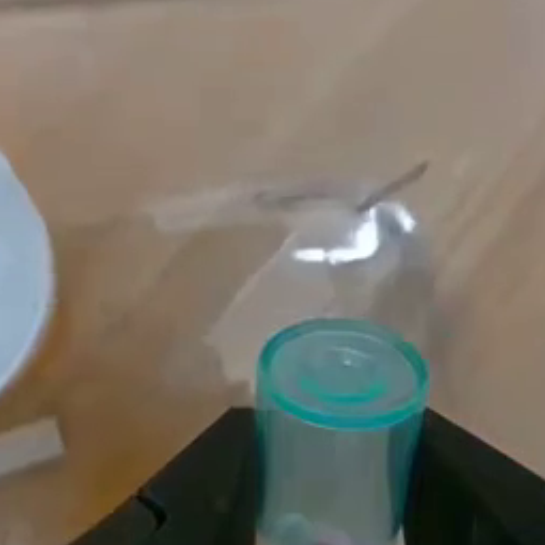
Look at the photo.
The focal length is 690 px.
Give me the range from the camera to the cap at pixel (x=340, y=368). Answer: 0.095 metres or so.
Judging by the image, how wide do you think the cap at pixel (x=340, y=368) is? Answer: 0.023 metres, roughly.
